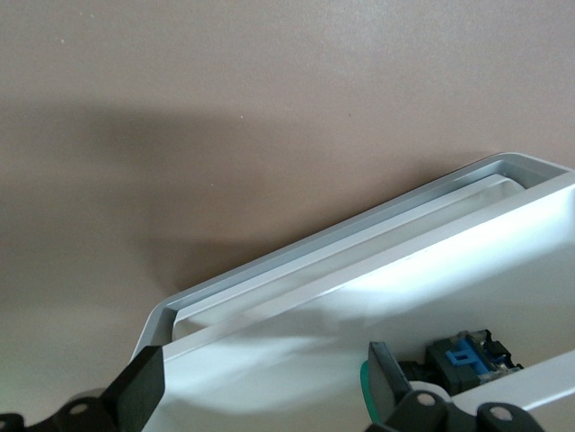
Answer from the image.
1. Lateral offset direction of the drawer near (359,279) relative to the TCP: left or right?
right
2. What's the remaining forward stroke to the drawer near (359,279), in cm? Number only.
0.7
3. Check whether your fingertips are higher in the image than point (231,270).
no
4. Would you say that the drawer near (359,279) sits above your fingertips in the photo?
yes
